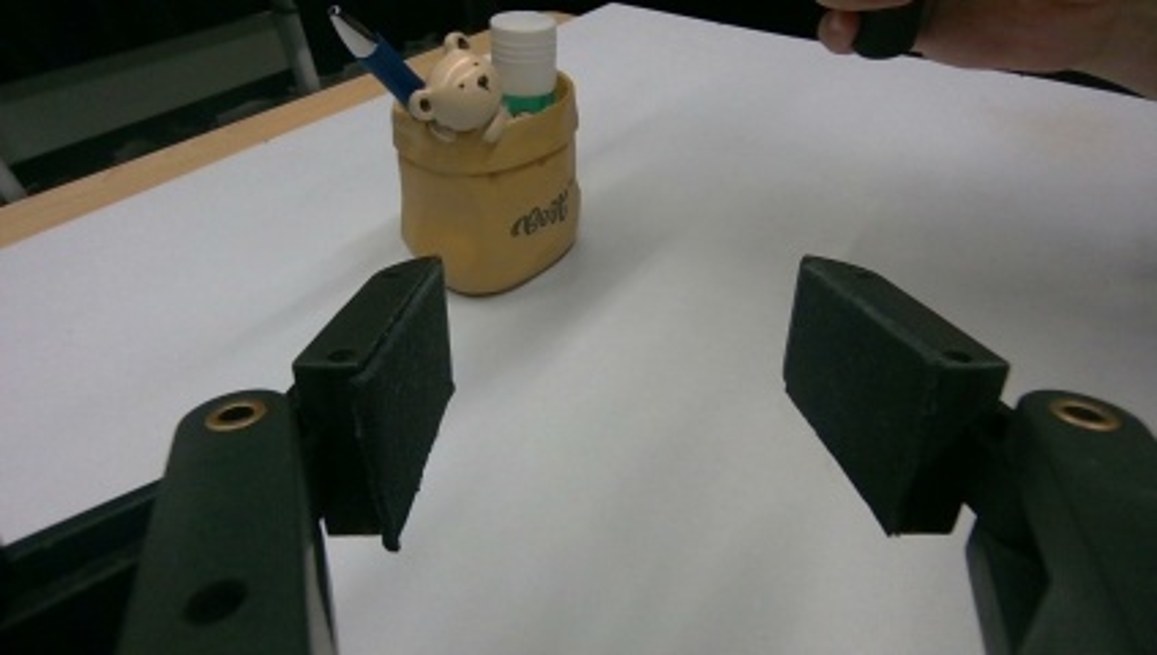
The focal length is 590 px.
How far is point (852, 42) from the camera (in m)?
0.239
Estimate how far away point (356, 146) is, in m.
0.388
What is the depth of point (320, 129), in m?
0.407
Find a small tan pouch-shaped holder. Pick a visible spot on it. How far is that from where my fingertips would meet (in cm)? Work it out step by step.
Where the fingertips would meet: at (631, 338), depth ≈ 11.2 cm
Small tan pouch-shaped holder: at (487, 192), depth ≈ 23.7 cm
Ahead = object depth - fingertip depth = 23.7 - 11.2 = 12.5 cm
Right of the fingertips ≈ -4.6 cm
Down from the fingertips ≈ -5.6 cm
Total distance = √(ahead² + right² + down²) = √(12.5² + (-4.6)² + (-5.6)²) = 14.4 cm
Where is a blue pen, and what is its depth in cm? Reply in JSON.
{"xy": [380, 58], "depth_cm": 19.5}
